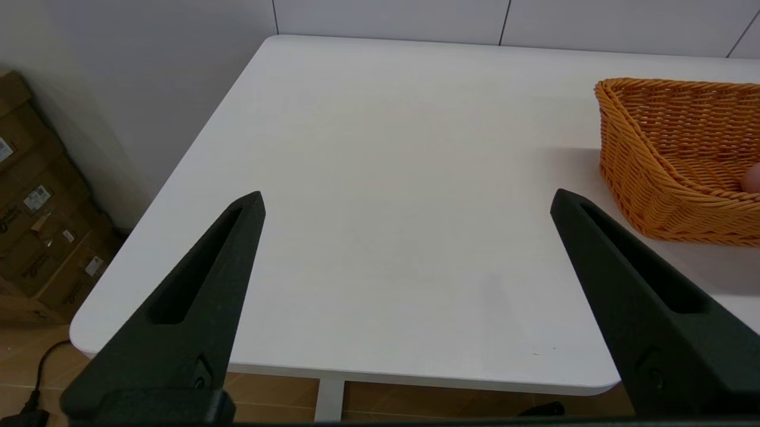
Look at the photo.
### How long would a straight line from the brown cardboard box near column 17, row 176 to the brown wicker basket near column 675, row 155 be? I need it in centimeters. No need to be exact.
They're about 129 centimetres apart.

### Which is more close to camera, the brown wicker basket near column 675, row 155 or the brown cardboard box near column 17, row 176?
The closer one is the brown wicker basket.

